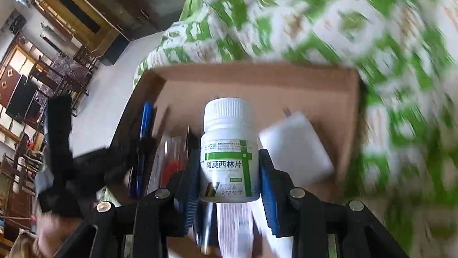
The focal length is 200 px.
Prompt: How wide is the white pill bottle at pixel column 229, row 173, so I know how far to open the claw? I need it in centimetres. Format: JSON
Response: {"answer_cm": 3.1}

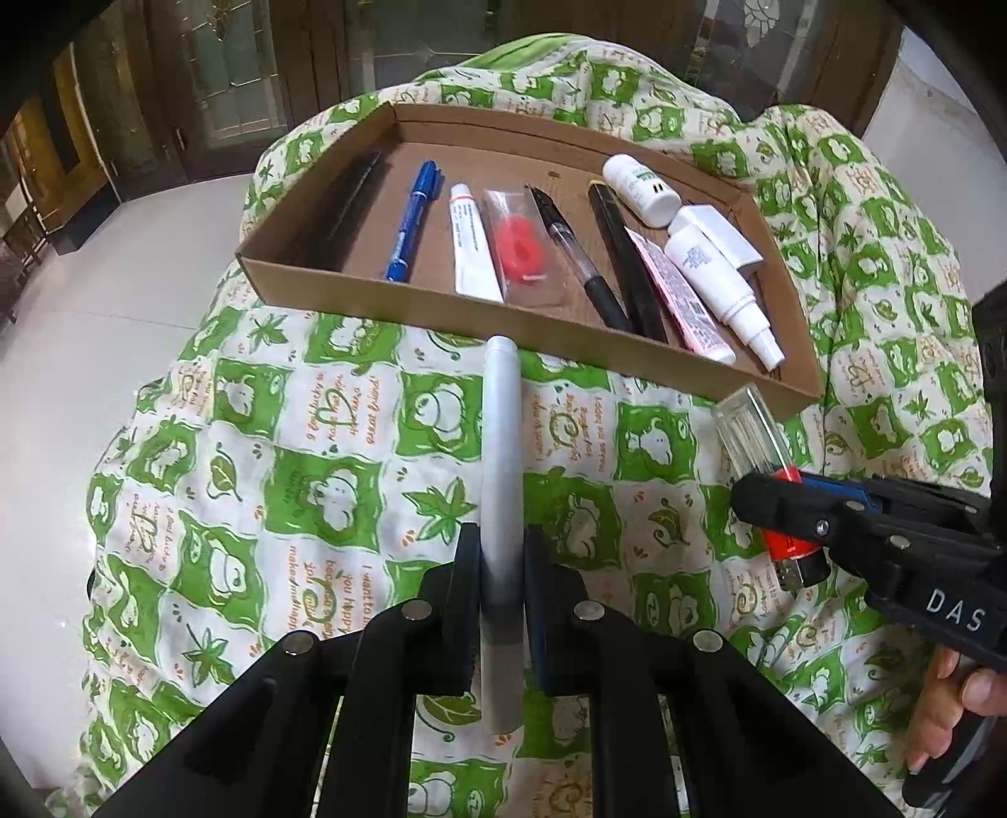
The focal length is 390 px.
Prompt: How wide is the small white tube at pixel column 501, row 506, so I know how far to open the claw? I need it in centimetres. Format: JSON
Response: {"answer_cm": 1.2}

